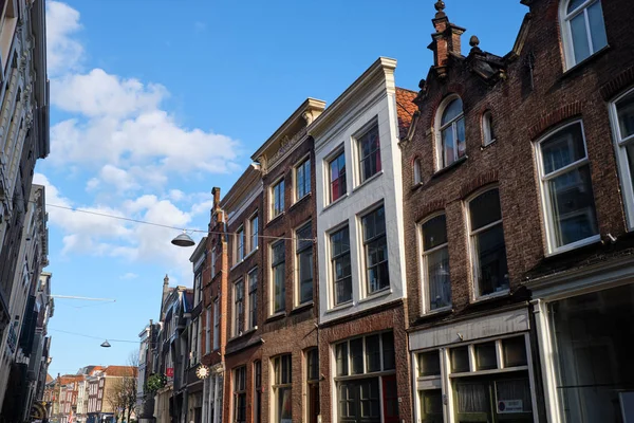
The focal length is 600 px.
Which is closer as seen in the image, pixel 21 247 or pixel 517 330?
pixel 517 330

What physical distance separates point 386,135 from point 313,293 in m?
6.08

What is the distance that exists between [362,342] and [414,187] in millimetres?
4647

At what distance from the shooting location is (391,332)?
625 inches

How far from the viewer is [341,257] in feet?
61.9

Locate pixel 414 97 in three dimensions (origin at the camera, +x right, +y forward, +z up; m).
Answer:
(2.88, 17.73, 3.35)

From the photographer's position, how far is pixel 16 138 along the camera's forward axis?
1709cm

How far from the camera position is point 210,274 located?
3219 centimetres

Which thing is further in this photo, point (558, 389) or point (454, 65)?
point (454, 65)

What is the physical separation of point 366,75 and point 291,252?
7337 mm

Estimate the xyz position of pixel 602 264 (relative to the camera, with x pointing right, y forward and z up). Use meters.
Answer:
(4.75, 10.02, -0.89)

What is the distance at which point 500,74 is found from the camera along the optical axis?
1313 centimetres

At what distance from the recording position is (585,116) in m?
10.9

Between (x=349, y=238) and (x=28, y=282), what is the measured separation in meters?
19.5

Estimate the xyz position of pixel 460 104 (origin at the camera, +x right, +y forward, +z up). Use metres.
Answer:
(3.50, 14.70, 2.62)

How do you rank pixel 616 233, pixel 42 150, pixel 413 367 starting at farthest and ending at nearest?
pixel 42 150 → pixel 413 367 → pixel 616 233

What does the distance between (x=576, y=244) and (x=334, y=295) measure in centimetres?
926

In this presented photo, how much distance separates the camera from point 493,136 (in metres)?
13.3

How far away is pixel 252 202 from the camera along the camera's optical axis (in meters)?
26.7

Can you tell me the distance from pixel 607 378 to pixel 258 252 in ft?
53.8

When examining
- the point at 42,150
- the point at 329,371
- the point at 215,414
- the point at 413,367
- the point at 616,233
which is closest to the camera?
the point at 616,233

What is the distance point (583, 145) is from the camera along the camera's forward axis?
36.1 ft

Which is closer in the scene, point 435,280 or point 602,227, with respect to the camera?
point 602,227
